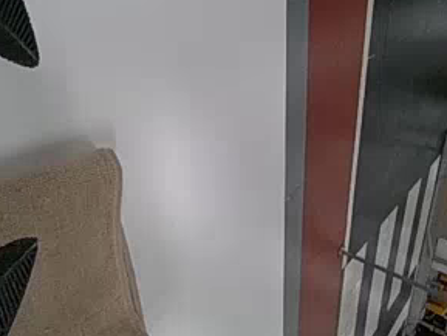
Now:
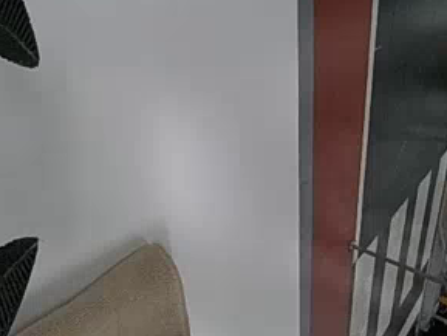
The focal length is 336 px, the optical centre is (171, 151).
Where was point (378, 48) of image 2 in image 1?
[371, 57]
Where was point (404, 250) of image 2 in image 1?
[393, 256]
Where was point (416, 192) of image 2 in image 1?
[406, 199]
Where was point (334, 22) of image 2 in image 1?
[329, 30]
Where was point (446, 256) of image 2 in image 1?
[433, 263]
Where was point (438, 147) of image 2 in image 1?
[428, 155]
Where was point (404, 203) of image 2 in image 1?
[394, 210]
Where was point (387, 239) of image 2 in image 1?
[376, 245]
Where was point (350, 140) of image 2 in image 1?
[341, 146]
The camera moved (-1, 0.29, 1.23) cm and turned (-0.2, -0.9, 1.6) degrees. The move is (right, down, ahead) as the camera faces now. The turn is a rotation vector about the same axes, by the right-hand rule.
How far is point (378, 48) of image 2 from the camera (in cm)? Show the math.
In image 1: (371, 57)
Lens distortion: small
With the camera's turn undone = (371, 57) rotated by (0.2, 0.9, -1.6) degrees = (376, 49)
Disparity in x = 376 - 378 = -2 px, too small to triangulate
Depth ≈ 268.1 cm
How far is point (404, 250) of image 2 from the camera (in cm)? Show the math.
In image 1: (393, 256)
Lens distortion: small
With the camera's turn undone = (393, 256) rotated by (0.2, 0.9, -1.6) degrees = (403, 249)
Disparity in x = 403 - 404 = -1 px, too small to triangulate
Depth ≈ 449.9 cm
